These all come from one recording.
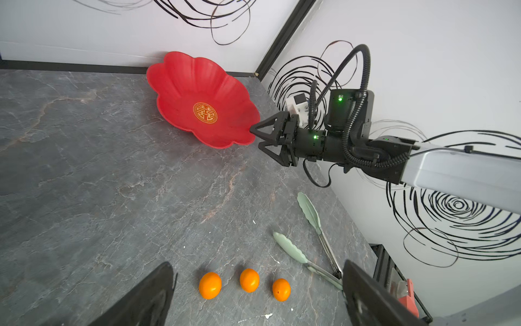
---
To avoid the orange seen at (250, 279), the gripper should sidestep right.
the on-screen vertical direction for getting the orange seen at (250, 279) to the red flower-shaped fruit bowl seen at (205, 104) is up
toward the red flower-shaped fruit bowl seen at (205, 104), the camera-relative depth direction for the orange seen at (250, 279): farther
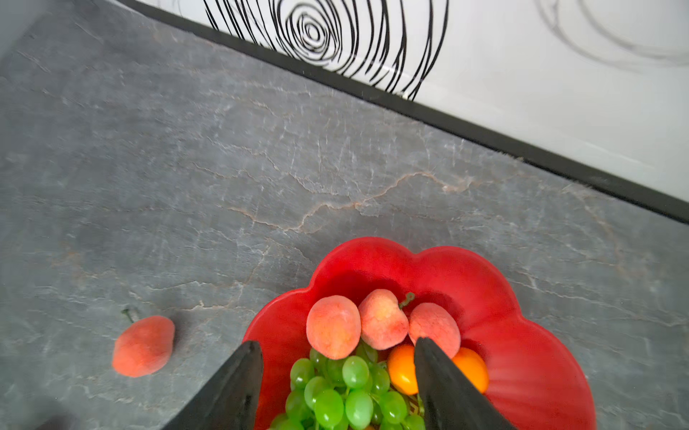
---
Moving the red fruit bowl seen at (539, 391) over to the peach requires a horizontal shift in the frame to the left.
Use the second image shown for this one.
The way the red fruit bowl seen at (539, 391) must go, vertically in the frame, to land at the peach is up.
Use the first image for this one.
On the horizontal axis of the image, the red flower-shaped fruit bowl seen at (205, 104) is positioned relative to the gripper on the left.
